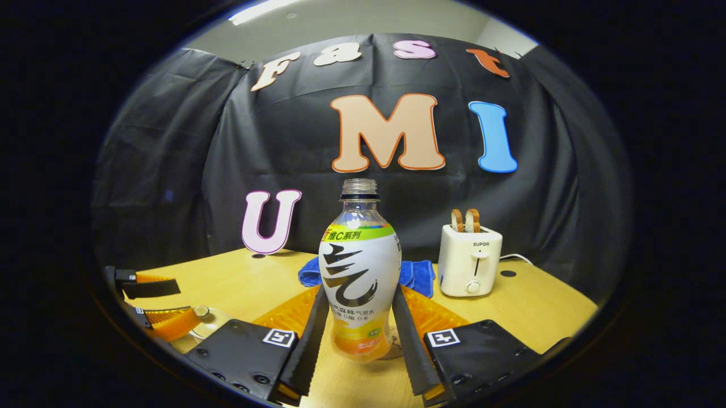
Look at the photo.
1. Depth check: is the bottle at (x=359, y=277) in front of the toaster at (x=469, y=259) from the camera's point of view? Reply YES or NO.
YES
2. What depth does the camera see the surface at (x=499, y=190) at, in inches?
The surface at (x=499, y=190) appears at a camera distance of 18.6 inches.
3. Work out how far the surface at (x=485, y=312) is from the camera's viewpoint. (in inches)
The range from the camera to the surface at (x=485, y=312) is 9.6 inches.
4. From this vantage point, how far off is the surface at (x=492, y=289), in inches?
The surface at (x=492, y=289) sits 12.9 inches from the camera.
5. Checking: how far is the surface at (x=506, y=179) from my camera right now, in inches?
The range from the camera to the surface at (x=506, y=179) is 18.2 inches.
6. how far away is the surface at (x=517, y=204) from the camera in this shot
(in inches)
The distance from the camera to the surface at (x=517, y=204) comes out to 17.6 inches.
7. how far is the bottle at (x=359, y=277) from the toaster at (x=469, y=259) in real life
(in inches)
The Euclidean distance from the toaster at (x=469, y=259) to the bottle at (x=359, y=277) measures 12.3 inches.
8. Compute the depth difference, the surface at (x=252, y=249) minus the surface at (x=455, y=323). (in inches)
Relative to the surface at (x=455, y=323), the surface at (x=252, y=249) is further back by 22.4 inches.
